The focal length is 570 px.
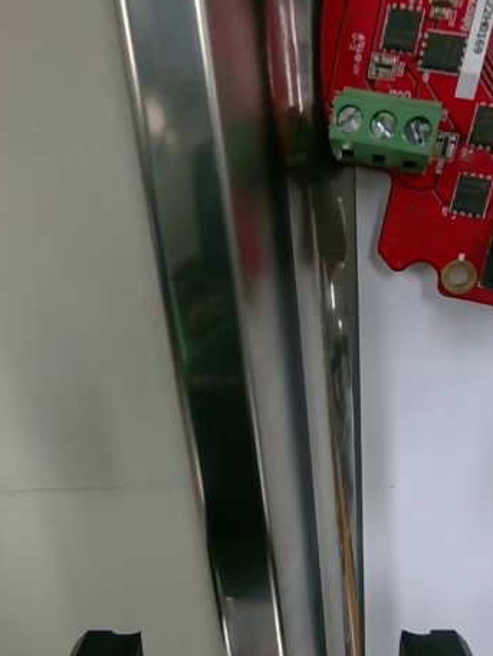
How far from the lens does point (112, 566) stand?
0.131 m

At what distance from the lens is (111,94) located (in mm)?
104

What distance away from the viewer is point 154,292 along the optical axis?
11.2 cm

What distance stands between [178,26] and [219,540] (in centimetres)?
7.1

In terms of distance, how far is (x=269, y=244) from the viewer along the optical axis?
0.085m

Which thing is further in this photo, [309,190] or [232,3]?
[309,190]

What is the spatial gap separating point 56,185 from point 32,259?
1.5 centimetres

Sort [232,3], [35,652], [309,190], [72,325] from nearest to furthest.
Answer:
[232,3], [309,190], [72,325], [35,652]

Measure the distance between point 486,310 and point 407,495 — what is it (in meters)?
0.042

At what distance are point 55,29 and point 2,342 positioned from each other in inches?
2.33

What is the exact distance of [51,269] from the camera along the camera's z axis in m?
0.113

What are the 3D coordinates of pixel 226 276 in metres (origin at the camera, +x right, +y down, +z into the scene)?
(-0.003, -0.007, 0.076)

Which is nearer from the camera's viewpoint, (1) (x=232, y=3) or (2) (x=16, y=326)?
(1) (x=232, y=3)

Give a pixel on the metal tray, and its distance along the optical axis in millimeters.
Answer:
[227, 345], 79 millimeters

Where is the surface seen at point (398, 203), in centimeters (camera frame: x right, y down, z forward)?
(2.6, -2.1, 9.6)

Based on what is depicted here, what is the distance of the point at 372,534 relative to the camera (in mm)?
118

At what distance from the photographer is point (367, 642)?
0.126 meters

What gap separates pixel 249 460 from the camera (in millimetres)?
83
